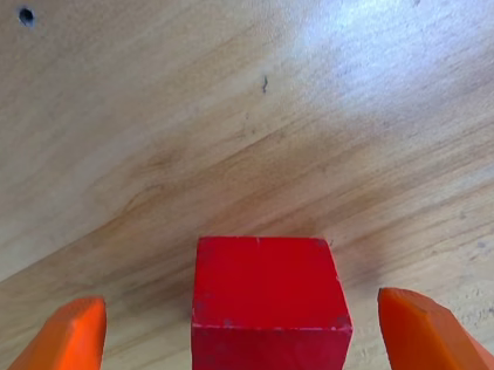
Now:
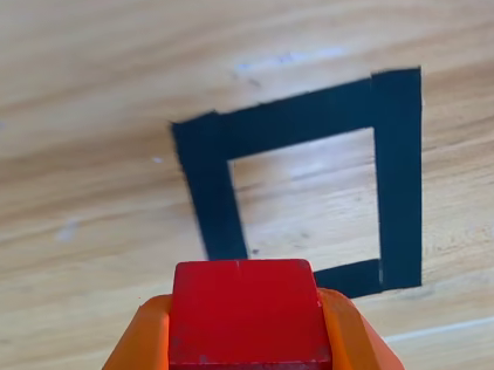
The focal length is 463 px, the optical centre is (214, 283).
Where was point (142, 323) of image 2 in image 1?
on the gripper
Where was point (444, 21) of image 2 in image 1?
out of view
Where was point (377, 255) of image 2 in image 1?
out of view
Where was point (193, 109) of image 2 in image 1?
out of view
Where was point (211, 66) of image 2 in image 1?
out of view
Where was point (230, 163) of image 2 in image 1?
out of view
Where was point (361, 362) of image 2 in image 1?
on the gripper
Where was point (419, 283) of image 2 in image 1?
out of view
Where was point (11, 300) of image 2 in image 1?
out of view
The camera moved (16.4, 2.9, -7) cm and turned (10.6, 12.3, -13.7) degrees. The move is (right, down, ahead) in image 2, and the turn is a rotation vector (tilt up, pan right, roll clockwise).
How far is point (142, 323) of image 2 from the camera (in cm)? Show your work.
Same point in image 1: it moves with the camera, so can't triangulate
Estimated depth ≈ 11.9 cm
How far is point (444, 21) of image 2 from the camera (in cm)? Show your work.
Same point in image 1: out of view, so can't triangulate
Estimated depth ≈ 17.4 cm
